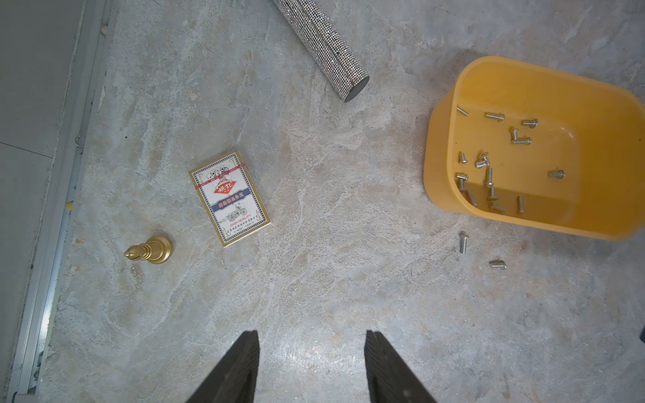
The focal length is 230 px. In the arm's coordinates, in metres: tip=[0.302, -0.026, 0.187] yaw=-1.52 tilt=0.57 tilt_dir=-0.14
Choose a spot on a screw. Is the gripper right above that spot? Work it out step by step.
Screw: pixel (498, 116)
Spot straight below the gripper: (298, 267)
Error right in the picture ≈ 0.259 m
Error up in the picture ≈ 0.178 m
Picture right, in the arm's axes = (cos(yaw), sin(yaw)) = (cos(-1.52), sin(-1.52)) = (0.051, -0.999)
Picture up, in the arm's axes = (-sin(yaw), cos(yaw)) = (0.999, 0.051)
Move = error right · picture right + error up · picture up = 0.259 · (0.051, -0.999) + 0.178 · (0.999, 0.051) = (0.191, -0.250) m
Goal = tip + move = (0.302, -0.026) + (0.191, -0.250) = (0.493, -0.276) m
Length of the move = √(0.191² + (-0.250)²) = 0.315 m
Lined up (within 0.02 m)? 0.315 ≥ 0.02, so no
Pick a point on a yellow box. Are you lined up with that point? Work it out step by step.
Yellow box: pixel (556, 97)
Spot straight below the gripper: (298, 267)
Error right in the picture ≈ 0.304 m
Error up in the picture ≈ 0.187 m
Picture right, in the arm's axes = (cos(yaw), sin(yaw)) = (cos(-1.52), sin(-1.52)) = (0.051, -0.999)
Picture up, in the arm's axes = (-sin(yaw), cos(yaw)) = (0.999, 0.051)
Move = error right · picture right + error up · picture up = 0.304 · (0.051, -0.999) + 0.187 · (0.999, 0.051) = (0.202, -0.294) m
Goal = tip + move = (0.302, -0.026) + (0.202, -0.294) = (0.504, -0.320) m
Length of the move = √(0.202² + (-0.294)²) = 0.357 m
Lined up (within 0.02 m)? 0.357 ≥ 0.02, so no
